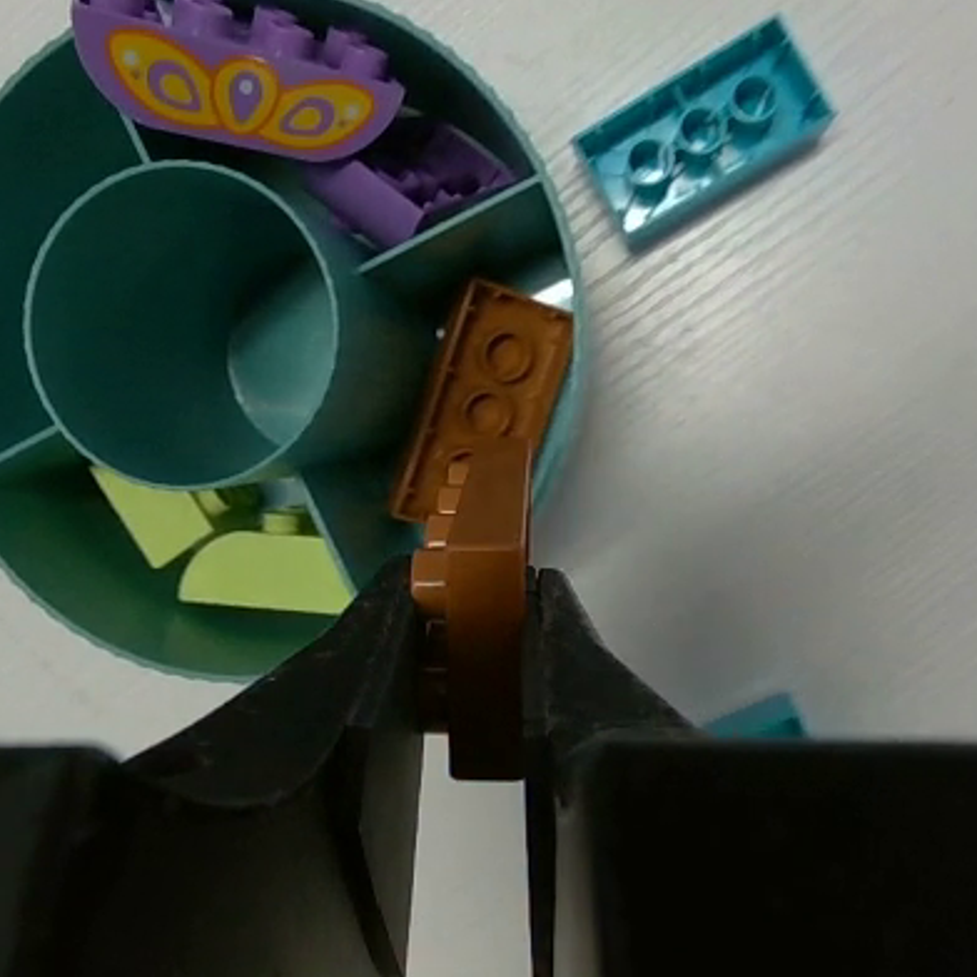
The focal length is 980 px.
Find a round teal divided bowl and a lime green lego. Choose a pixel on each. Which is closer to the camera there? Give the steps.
Round teal divided bowl: pixel (143, 305), depth ≈ 22.0 cm
Lime green lego: pixel (247, 569), depth ≈ 24.6 cm
Compare the depths: 22.0 < 24.6
Closer to the camera: round teal divided bowl
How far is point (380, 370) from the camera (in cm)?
21.1
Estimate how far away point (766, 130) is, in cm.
26.5
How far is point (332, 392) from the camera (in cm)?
18.4
